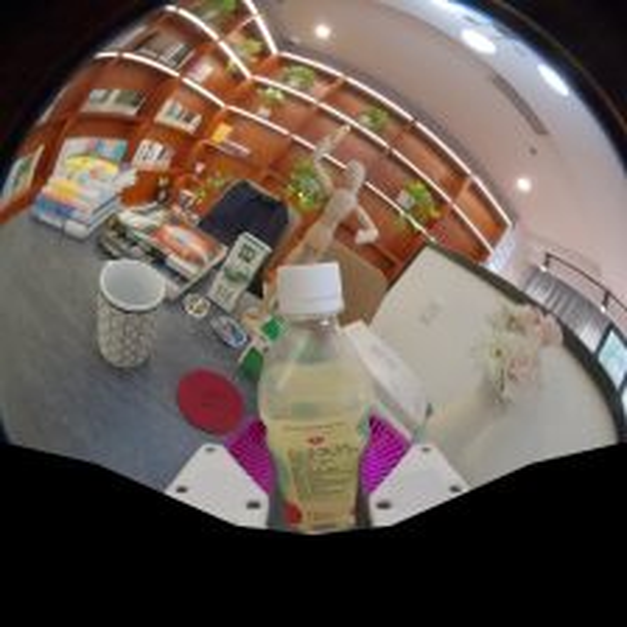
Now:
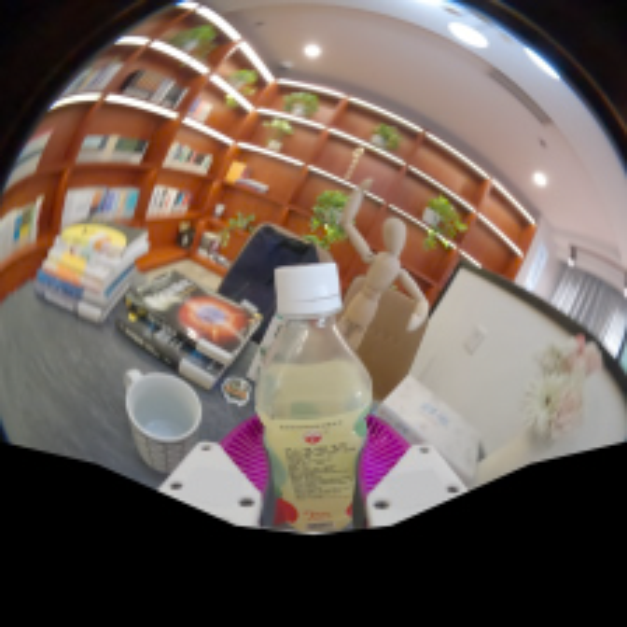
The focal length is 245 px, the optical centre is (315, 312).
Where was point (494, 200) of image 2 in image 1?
[472, 195]
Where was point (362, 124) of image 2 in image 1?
[354, 104]
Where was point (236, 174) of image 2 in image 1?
[221, 136]
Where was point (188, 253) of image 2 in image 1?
[163, 206]
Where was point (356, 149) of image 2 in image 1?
[343, 126]
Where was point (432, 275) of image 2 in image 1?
[398, 255]
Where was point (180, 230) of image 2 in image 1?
[159, 185]
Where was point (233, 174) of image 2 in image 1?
[219, 135]
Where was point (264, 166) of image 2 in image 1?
[250, 131]
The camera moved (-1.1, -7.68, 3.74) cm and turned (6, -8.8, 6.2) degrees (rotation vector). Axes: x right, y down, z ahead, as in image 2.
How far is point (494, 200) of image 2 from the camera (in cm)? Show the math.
Match in image 1: (472, 195)
Lens distortion: too large to triangulate
Depth ≈ 180.1 cm
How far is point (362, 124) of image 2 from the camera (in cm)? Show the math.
Match in image 1: (354, 104)
Lens distortion: too large to triangulate
Depth ≈ 178.8 cm
